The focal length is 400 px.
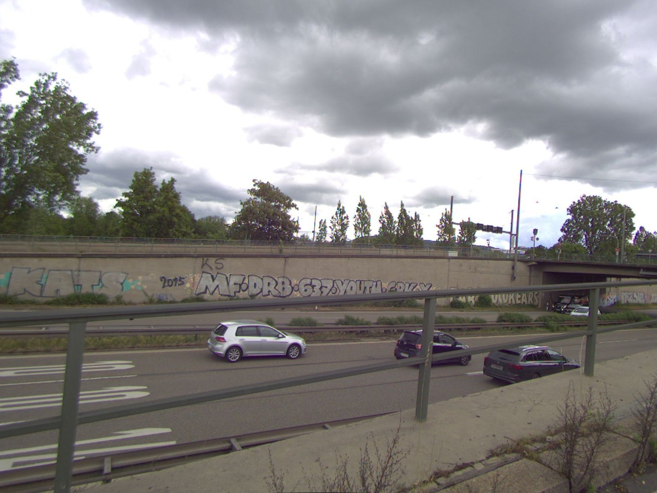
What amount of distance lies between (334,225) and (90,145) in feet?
107

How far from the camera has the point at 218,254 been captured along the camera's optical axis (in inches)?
1329

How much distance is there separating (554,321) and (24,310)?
37647 millimetres

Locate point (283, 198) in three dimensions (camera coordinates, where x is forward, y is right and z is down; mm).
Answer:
(46320, -5098, -5304)

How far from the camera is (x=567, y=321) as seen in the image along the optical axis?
35.5 m

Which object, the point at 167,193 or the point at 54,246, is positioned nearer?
the point at 54,246

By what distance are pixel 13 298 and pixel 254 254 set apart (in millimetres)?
17279

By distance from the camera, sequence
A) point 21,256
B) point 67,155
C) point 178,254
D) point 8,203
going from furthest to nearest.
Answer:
1. point 8,203
2. point 67,155
3. point 178,254
4. point 21,256

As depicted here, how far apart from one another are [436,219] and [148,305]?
4912 cm

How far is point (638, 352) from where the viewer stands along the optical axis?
24.0 metres

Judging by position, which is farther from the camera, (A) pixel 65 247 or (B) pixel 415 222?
(B) pixel 415 222

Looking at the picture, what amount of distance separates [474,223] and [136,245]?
62318 mm

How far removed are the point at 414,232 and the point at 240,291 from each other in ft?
111

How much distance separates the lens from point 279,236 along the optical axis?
1831 inches

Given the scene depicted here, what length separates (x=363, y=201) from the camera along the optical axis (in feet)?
182

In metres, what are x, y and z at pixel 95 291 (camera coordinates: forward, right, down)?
(28.97, -16.85, 3.11)

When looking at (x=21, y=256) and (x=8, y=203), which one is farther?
(x=8, y=203)

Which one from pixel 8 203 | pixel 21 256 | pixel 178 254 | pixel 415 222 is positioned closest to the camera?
pixel 21 256

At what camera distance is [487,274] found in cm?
5320

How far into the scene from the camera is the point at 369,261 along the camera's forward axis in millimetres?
42347

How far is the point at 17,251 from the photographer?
26628 millimetres

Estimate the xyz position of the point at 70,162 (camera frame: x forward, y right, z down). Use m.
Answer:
(37.89, -24.29, -7.64)

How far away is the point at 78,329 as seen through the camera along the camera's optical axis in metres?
16.2
